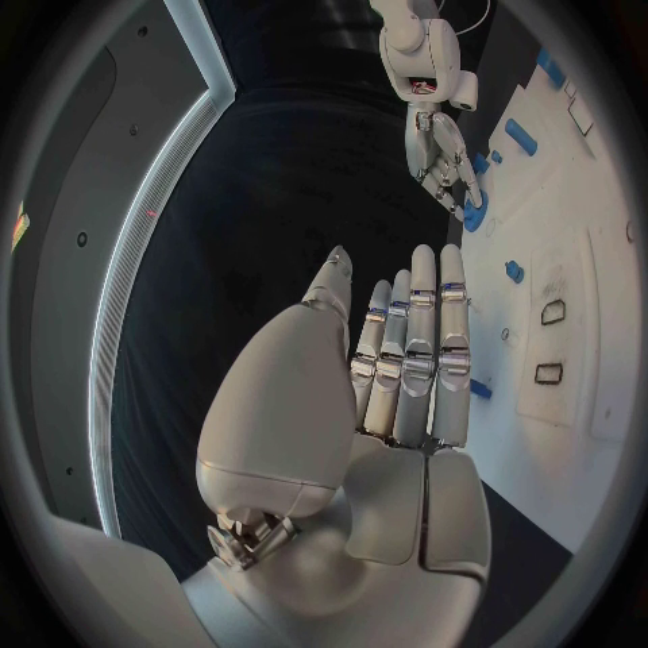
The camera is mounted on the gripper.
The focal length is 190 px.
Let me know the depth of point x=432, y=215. 67.3 cm from the camera.
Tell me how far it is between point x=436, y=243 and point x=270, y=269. About 68.9 cm, straight-line.
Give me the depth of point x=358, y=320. About 66.5 cm.
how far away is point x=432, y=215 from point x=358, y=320 Somewhere around 50.4 cm.
